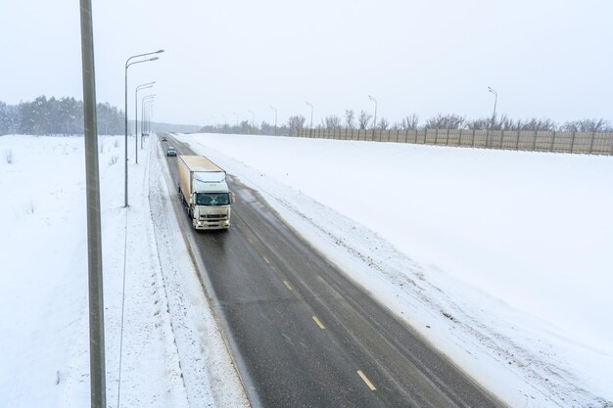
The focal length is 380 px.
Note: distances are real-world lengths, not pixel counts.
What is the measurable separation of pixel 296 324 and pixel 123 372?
486cm

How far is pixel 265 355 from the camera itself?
10.0m

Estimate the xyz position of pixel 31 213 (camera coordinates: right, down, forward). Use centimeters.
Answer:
(-1782, 64, 2483)

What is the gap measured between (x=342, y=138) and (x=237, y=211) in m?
40.8

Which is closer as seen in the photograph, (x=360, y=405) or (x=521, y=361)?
(x=360, y=405)

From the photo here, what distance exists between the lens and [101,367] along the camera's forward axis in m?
5.67

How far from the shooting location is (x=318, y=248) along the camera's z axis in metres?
19.3

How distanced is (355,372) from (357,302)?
13.2 feet

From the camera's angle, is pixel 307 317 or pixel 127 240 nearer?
pixel 307 317

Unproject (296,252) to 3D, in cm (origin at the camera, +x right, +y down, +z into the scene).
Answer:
(-49, 235, 1839)

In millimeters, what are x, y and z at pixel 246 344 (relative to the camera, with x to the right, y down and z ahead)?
(-1648, 3858, 10469)

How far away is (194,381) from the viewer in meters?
8.82

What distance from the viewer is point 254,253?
17922 millimetres

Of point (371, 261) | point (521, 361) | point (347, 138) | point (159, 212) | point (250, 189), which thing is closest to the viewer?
point (521, 361)

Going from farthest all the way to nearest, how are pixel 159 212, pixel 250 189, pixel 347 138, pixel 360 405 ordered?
1. pixel 347 138
2. pixel 250 189
3. pixel 159 212
4. pixel 360 405

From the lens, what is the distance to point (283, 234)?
21.3 metres

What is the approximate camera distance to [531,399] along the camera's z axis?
909 centimetres

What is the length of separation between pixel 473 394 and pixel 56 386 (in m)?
9.43

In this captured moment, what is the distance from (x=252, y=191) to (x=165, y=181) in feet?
29.7

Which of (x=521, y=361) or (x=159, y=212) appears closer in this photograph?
(x=521, y=361)

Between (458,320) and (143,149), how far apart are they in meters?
67.9

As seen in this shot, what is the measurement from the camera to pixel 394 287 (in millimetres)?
15039

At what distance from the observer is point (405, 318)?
12.6 m
